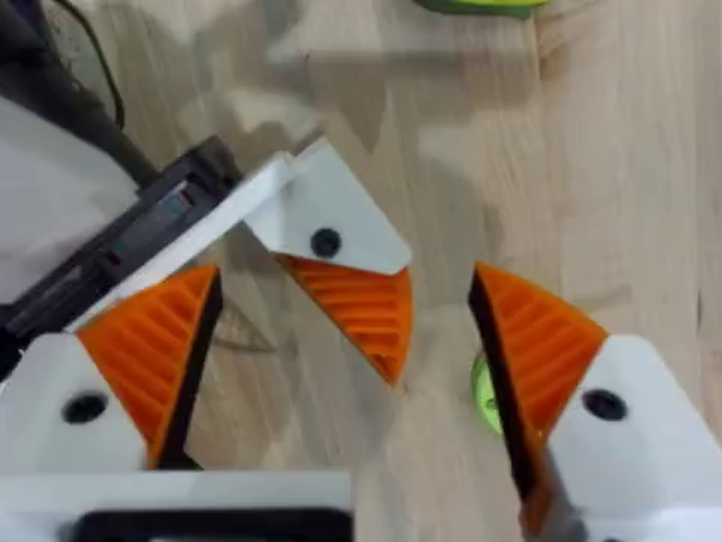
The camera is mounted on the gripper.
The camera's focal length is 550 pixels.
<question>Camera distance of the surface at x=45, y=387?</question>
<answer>122 millimetres.</answer>
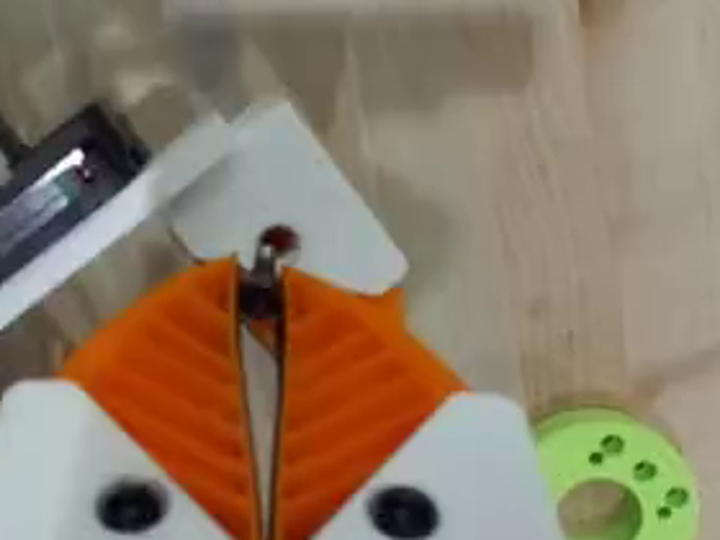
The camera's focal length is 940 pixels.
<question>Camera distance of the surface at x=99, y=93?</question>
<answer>375 millimetres.</answer>
